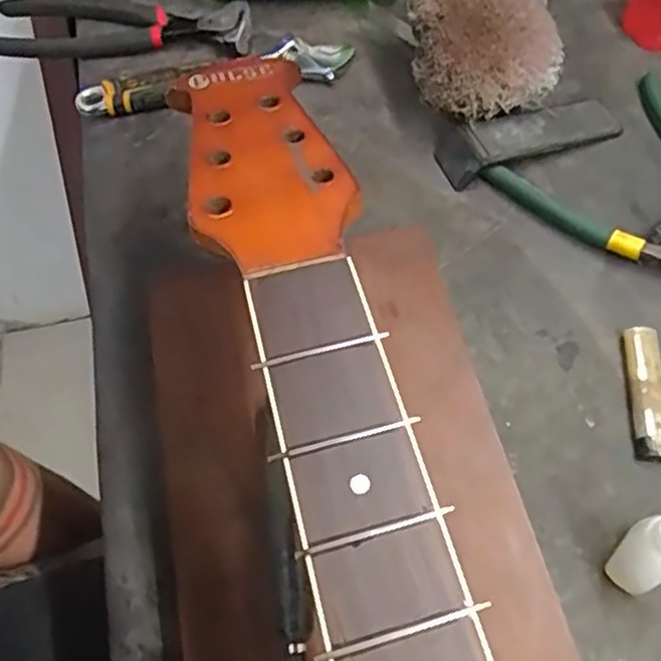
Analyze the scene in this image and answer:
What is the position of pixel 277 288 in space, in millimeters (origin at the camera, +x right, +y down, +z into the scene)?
(-20, -16, 269)

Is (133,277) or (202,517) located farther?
(133,277)

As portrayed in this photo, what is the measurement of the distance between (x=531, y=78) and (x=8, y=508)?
18.42 inches

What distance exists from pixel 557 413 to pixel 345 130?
0.257 meters

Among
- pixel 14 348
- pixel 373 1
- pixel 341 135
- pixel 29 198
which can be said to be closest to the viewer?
pixel 341 135

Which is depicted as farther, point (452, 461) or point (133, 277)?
point (133, 277)

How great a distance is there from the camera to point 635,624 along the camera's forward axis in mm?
334

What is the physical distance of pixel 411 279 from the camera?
1.366 feet

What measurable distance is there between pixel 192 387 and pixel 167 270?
90 mm

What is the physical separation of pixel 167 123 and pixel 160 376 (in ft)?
0.708

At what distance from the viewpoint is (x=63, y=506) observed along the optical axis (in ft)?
1.780

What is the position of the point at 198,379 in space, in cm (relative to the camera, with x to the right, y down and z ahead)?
(-7.3, 2.7, 38.7)

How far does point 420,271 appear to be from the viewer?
423mm

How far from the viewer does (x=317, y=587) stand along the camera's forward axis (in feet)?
0.725

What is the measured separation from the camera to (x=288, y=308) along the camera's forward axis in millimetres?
262

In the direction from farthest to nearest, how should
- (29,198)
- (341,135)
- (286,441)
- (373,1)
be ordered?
1. (29,198)
2. (373,1)
3. (341,135)
4. (286,441)

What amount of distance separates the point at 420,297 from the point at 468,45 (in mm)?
173

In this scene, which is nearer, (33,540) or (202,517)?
(202,517)

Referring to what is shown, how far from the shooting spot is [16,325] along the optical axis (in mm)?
1330

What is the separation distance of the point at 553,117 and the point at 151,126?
0.296 m

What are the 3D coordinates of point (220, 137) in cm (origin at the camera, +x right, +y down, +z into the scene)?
(-5.4, -9.6, 34.1)

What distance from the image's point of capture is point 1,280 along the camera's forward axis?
3.941ft

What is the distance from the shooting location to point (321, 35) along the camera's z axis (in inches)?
21.45
